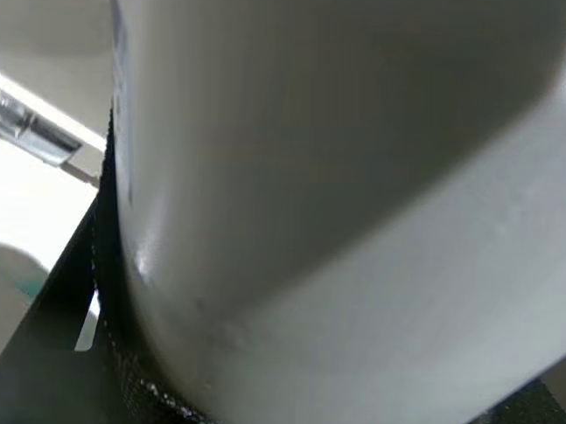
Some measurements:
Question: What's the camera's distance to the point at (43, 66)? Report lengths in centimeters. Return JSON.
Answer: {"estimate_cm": 27.5}

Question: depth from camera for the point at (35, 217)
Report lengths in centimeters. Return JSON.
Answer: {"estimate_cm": 31.4}

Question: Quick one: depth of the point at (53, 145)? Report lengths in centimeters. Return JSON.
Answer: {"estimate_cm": 30.9}

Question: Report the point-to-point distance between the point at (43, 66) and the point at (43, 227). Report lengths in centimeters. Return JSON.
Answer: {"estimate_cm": 9.6}

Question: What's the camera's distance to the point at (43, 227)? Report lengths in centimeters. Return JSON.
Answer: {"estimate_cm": 31.6}

